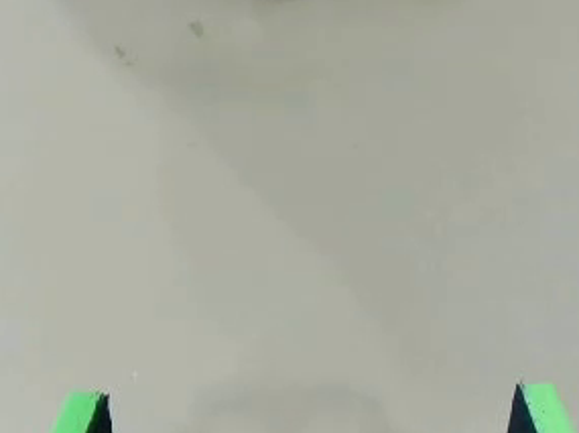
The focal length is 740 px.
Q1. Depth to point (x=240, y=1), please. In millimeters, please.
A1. Its depth is about 480 millimeters.

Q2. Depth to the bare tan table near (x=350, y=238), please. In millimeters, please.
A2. Its depth is about 442 millimeters.

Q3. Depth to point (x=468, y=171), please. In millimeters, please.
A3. Its depth is about 436 millimeters.

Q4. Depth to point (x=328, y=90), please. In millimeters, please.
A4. Its depth is about 459 millimeters.

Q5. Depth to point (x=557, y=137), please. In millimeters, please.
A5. Its depth is about 429 millimeters.

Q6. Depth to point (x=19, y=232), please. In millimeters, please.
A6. Its depth is about 483 millimeters.

